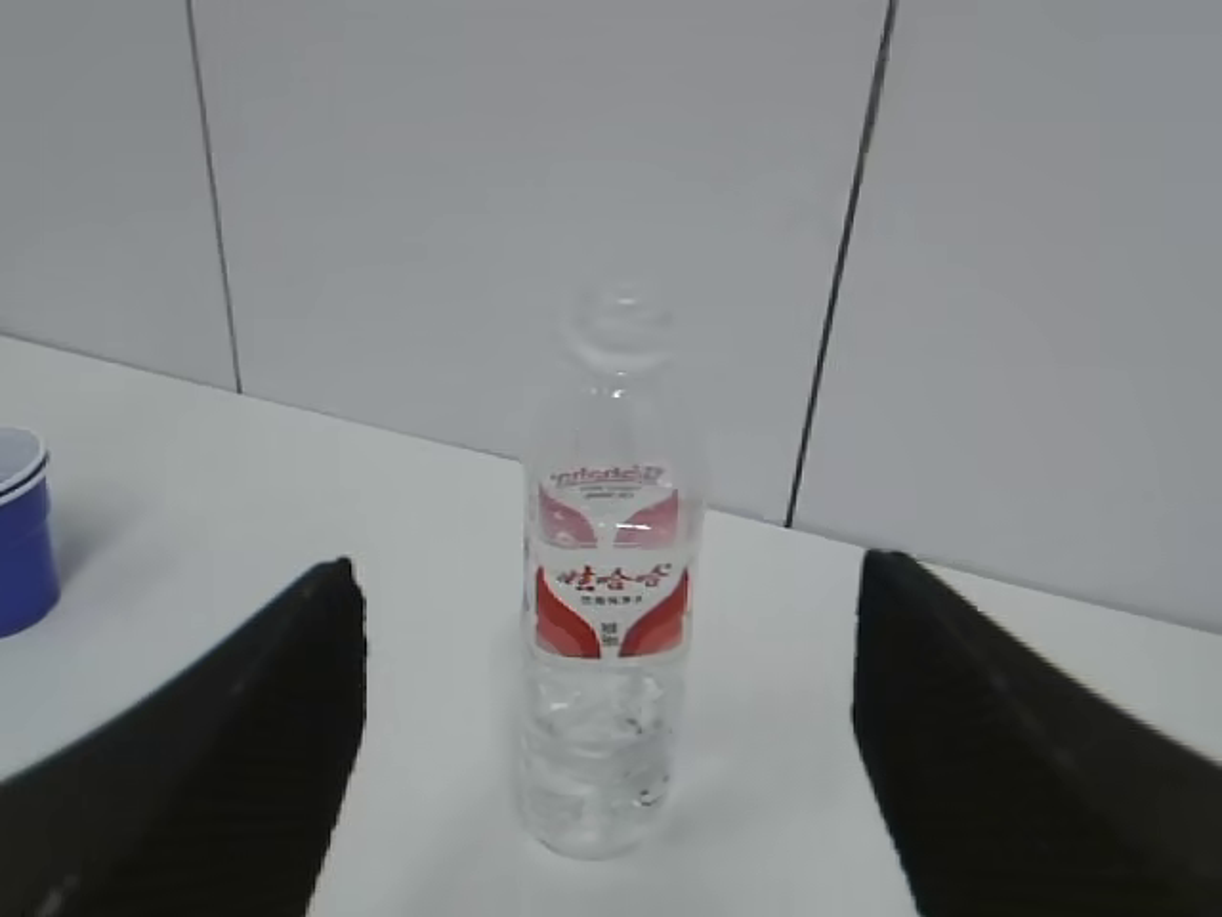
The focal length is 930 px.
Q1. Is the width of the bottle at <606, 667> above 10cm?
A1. No.

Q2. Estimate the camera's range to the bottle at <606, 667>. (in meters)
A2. 0.316m.

